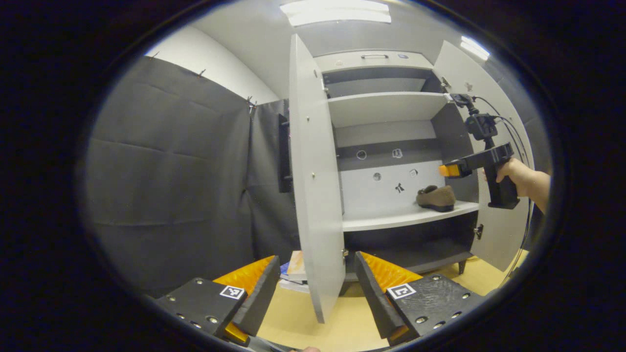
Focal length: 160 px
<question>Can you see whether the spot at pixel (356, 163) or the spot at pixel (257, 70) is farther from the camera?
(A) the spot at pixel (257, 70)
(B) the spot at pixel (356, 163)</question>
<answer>A</answer>
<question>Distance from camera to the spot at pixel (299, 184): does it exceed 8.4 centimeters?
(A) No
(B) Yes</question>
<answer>B</answer>
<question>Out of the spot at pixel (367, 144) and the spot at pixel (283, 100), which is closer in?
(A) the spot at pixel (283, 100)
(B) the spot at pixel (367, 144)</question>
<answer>B</answer>
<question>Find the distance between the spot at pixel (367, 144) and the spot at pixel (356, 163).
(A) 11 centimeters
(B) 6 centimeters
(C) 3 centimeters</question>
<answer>A</answer>
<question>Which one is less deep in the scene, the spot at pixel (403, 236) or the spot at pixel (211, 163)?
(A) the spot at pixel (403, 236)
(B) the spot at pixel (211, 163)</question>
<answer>A</answer>
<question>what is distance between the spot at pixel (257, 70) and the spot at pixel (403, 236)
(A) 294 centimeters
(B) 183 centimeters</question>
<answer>A</answer>
